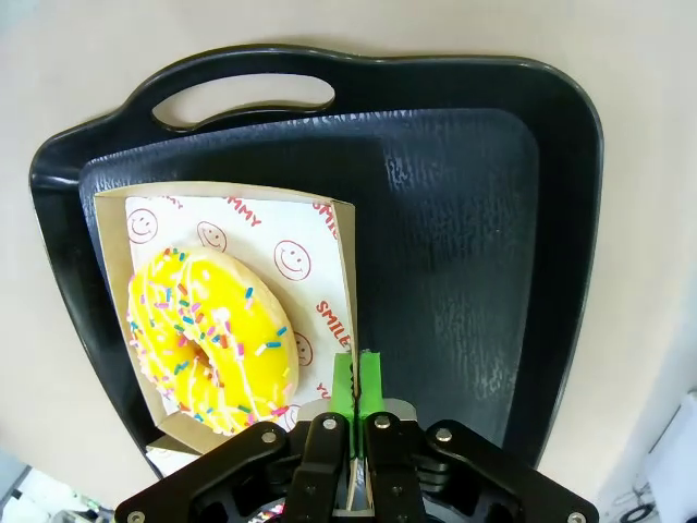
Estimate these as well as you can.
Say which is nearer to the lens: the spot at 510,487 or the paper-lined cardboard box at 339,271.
Going with the spot at 510,487.
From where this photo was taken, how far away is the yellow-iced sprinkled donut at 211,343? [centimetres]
15.2cm or so.
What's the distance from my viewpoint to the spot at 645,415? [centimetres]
The spot at 645,415 sits about 20.2cm away.
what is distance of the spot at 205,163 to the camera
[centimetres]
17.7cm.
